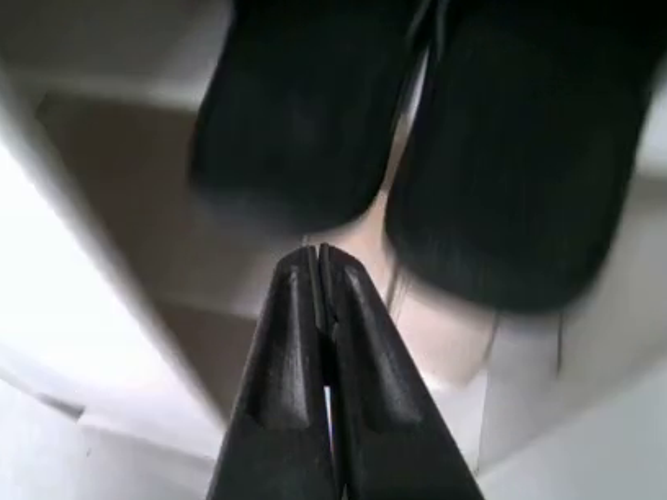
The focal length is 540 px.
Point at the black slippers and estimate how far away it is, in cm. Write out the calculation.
Position in the image: (528, 147)
Edge pixels: (230, 28), (633, 168)
Apparent size = sqrt((633 - 230)^2 + (168 - 28)^2) = 427 px
Real size ≈ 17.4 cm
Distance = focal length * real size / apparent size = 540 * 17.4 / 427 = 22.0 cm
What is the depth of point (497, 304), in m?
0.196
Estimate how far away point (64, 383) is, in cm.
57.5
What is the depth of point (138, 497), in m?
0.792
